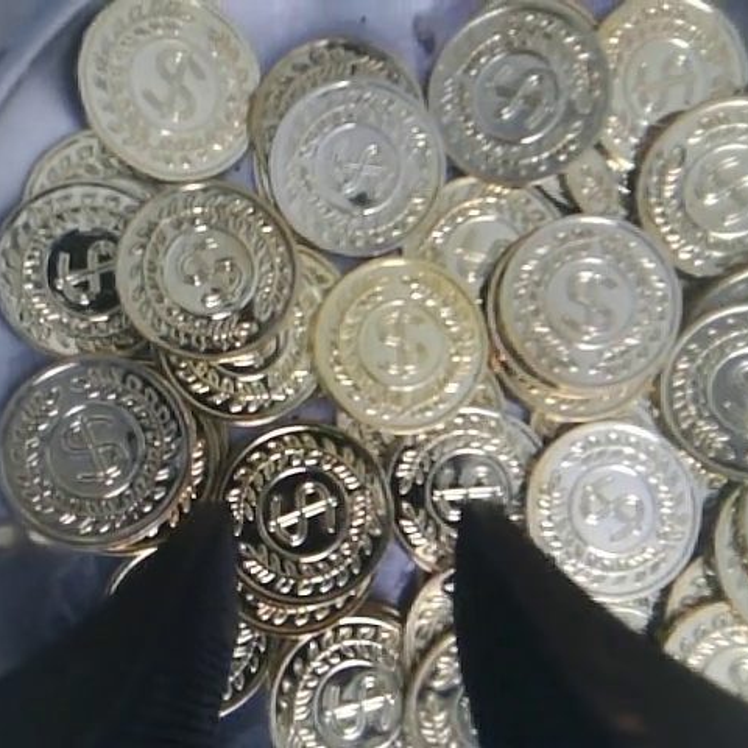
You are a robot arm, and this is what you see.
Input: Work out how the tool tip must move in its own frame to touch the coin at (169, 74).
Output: Left 3.2cm, up 7.0cm and forward 4.8cm.
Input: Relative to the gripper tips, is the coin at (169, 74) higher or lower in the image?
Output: Higher.
